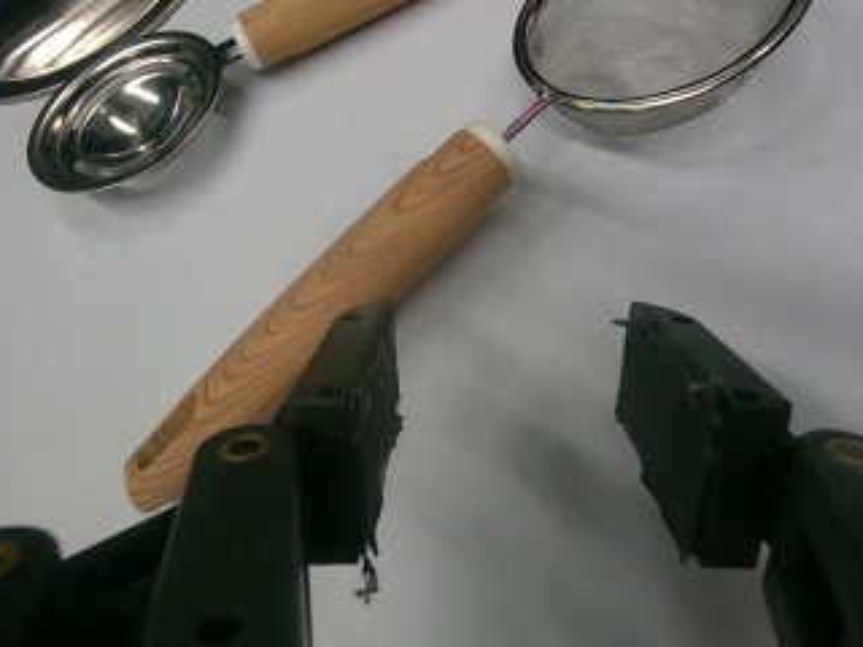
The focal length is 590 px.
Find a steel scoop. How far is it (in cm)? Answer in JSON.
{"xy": [130, 111], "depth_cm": 20.4}
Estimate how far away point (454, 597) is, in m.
0.125
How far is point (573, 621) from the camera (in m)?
0.118
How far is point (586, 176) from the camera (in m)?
0.160
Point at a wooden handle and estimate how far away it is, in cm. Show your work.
Position in the image: (411, 227)
Edge pixels: (129, 494), (504, 141)
Span in pixels = √((504 − 129)² + (494 − 141)²) = 515 px
True span ≈ 12.1 cm
Distance from the camera = focal length × true span ÷ span in pixels = 590 × 12.1 ÷ 515 = 13.9 cm
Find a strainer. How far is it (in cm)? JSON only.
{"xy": [632, 63], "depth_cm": 17.1}
